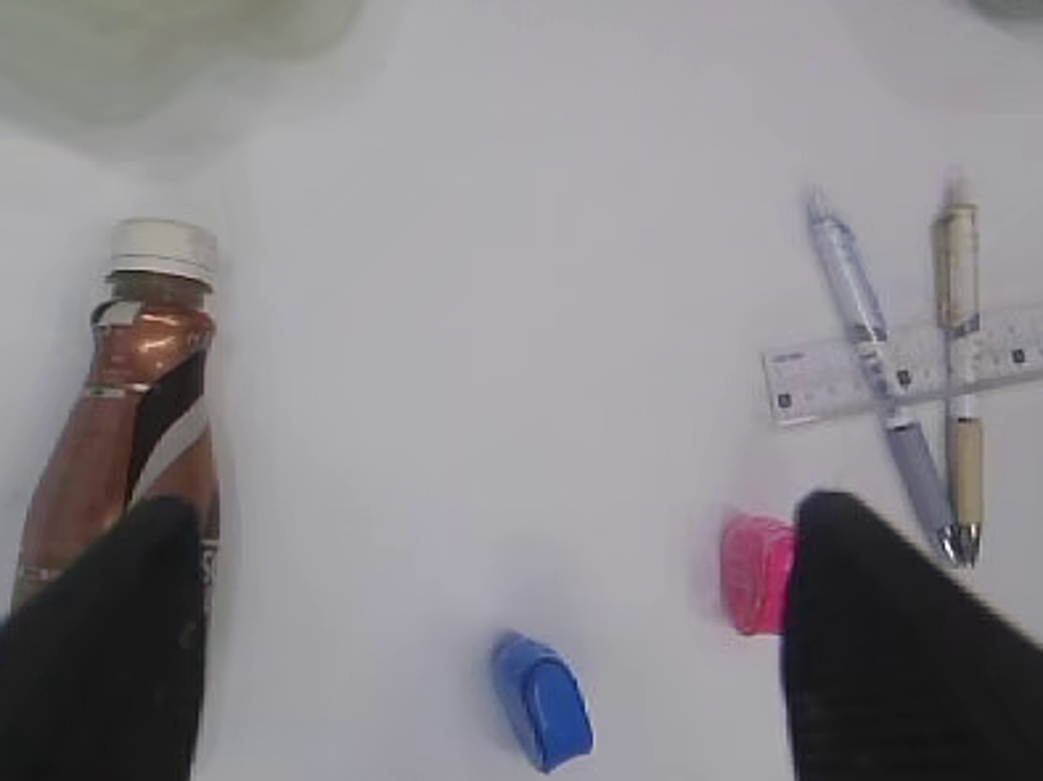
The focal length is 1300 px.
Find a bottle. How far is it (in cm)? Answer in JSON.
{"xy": [138, 435], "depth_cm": 38.2}
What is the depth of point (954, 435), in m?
0.49
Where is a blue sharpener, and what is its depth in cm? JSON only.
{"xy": [538, 692], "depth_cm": 41.1}
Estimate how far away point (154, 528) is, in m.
0.11
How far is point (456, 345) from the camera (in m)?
0.46
